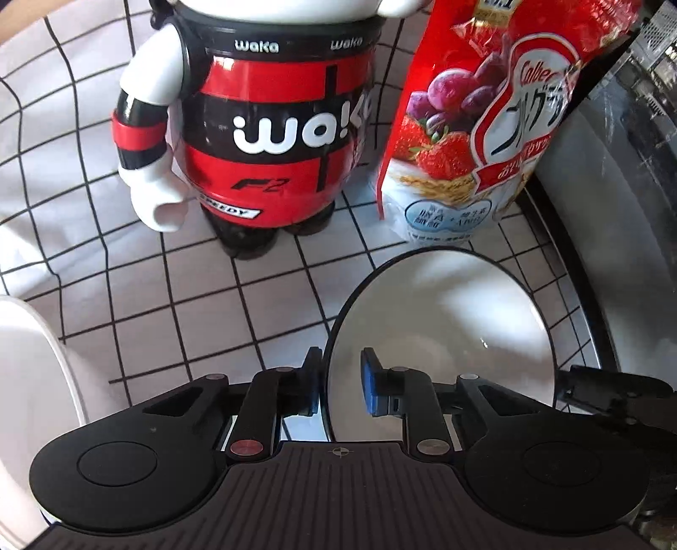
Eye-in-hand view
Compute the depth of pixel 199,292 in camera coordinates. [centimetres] approximately 19.7 centimetres
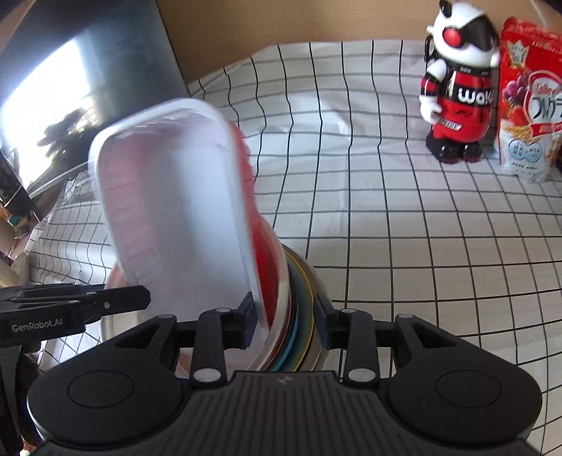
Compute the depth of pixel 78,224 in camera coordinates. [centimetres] approximately 40.5 centimetres
